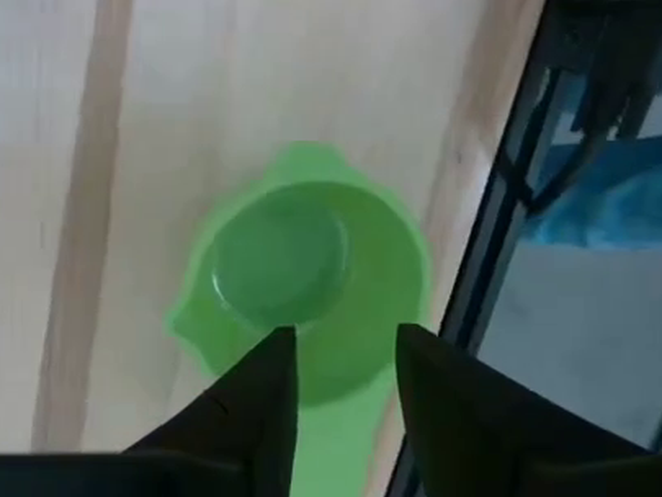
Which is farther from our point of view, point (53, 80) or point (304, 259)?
point (304, 259)

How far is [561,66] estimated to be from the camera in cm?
19.5

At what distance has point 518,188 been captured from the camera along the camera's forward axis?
208mm

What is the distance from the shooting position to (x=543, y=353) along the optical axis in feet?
0.84

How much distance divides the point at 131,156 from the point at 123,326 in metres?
0.06

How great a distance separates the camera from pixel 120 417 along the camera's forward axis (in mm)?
179

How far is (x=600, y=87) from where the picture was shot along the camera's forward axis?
181mm

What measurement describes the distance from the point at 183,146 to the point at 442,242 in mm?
102

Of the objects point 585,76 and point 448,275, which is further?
point 448,275

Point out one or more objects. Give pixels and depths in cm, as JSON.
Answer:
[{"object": "green cup", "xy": [301, 277], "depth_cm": 18.6}]

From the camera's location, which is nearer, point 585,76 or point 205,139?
point 205,139

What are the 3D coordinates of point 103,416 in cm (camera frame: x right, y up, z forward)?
(-7.9, -5.8, 17.7)

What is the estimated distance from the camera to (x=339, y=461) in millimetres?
218

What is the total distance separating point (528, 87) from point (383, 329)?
104 millimetres

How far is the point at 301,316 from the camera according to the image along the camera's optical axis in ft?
0.62

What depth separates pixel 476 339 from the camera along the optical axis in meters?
0.22

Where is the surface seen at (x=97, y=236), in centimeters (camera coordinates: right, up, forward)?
(-7.3, 0.4, 16.1)

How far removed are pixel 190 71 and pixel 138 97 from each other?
0.02 m
